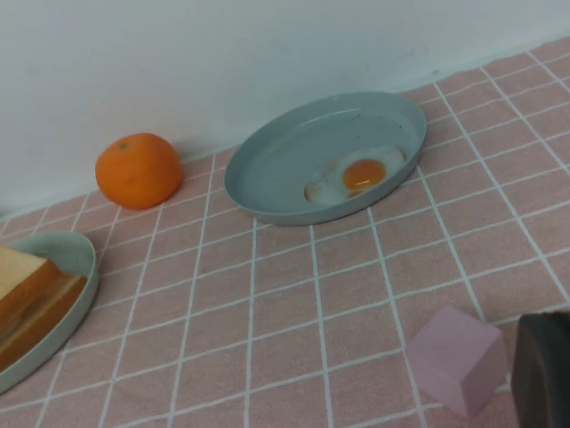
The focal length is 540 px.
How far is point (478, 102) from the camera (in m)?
0.495
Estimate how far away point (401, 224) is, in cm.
39.7
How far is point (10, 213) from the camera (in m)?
0.606
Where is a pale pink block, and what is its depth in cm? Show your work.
Pixel: (456, 360)
Endpoints: (416, 334), (501, 384)
Span in the image = √((501 − 416)² + (384 − 334)²) = 99 px
True span ≈ 5.0 cm
Depth = focal length × true span / span in the image = 540 × 5.0 / 99 = 27.3 cm
